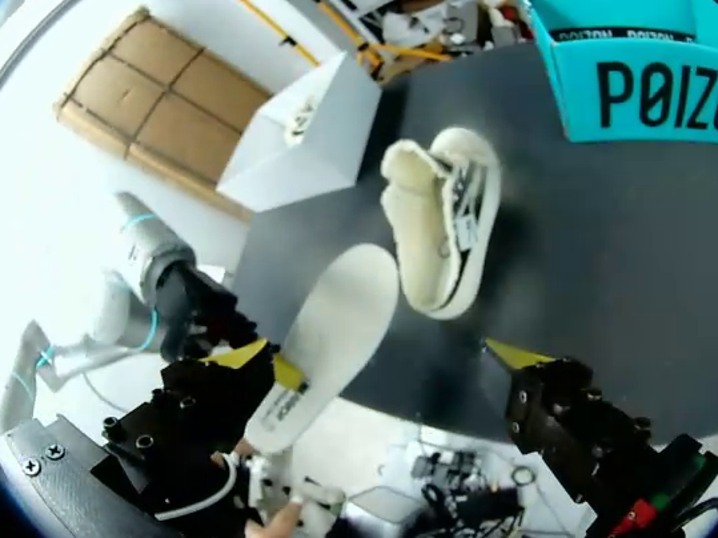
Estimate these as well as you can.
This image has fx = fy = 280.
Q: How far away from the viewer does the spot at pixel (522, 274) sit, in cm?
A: 27.6cm
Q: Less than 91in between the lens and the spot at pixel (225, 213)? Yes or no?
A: yes
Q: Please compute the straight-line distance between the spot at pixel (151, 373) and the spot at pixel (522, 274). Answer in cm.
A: 170.3cm
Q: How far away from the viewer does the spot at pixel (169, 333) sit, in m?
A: 0.246m
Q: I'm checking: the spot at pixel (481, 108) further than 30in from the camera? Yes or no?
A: no
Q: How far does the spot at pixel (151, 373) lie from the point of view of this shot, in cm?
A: 116.5cm
